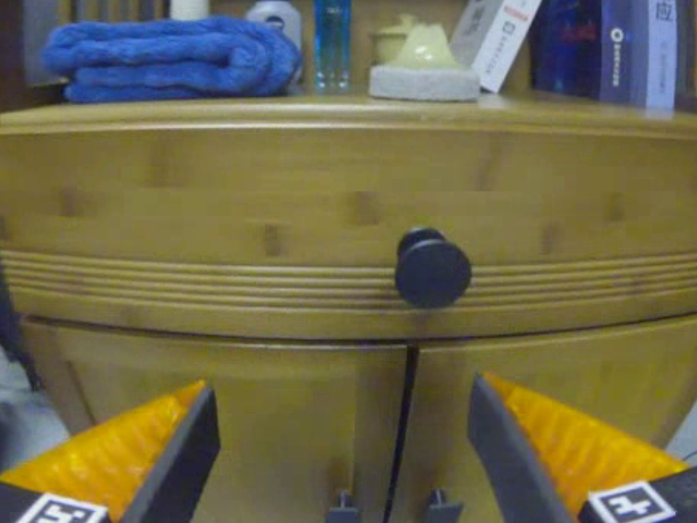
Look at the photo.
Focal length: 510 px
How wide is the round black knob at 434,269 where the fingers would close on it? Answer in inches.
It measures about 1.5 inches.
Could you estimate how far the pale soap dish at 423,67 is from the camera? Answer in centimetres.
Approximately 30.0 centimetres.
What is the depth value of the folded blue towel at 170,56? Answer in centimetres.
Estimated at 30.2 centimetres.
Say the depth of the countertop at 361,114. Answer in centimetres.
The camera is 26.1 centimetres from the countertop at 361,114.
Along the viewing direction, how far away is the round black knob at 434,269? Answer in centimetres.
Estimated at 23.8 centimetres.
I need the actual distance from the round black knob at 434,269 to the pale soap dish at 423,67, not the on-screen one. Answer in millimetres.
~146 millimetres
